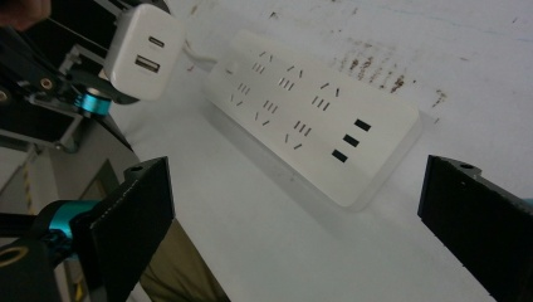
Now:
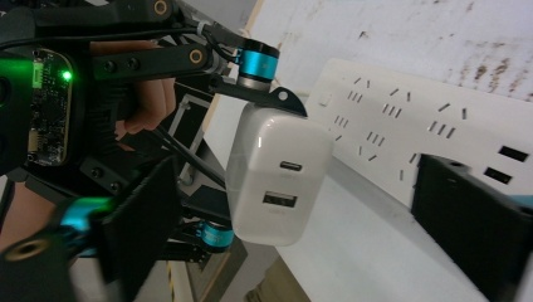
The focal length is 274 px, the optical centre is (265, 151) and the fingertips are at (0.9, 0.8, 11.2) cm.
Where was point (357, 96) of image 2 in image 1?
[260, 68]
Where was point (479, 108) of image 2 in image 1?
[348, 90]
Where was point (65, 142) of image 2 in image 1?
out of view
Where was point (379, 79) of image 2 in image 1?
[280, 56]
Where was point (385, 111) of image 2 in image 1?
[281, 84]
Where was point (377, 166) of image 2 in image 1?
[270, 131]
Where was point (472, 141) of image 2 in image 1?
[339, 114]
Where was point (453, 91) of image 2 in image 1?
[333, 74]
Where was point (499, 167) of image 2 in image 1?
[352, 135]
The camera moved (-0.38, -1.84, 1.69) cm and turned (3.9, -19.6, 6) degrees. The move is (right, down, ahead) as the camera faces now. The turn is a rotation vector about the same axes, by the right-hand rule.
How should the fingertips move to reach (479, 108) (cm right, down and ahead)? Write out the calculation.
Same point in image 1: (348, 90)
Lens distortion: small, but the point shifts too little to triangulate reliably
Depth by eye ≈ 16.7 cm
Right of the camera ≈ 13.2 cm
Down from the camera ≈ -2.6 cm
From the fingertips = (right, down, depth) - fingertips = (13.2, -2.6, 16.7) - (0.9, 0.8, 11.2) = (12.3, -3.4, 5.5) cm
Between the fingers? no
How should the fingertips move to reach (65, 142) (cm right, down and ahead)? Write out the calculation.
Same point in image 1: out of view, so can't triangulate
Depth by eye ≈ 10.2 cm
Right of the camera = (x - centre x) × depth / focal length = (65 - 265) × 10.2 / 274 = -7.4 cm
Down from the camera = (y - centre y) × depth / focal length = (142 - 151) × 10.2 / 274 = -0.3 cm
From the fingertips = (right, down, depth) - fingertips = (-7.4, -0.3, 10.2) - (0.9, 0.8, 11.2) = (-8.3, -1.1, -1.0) cm
Between the fingers? no
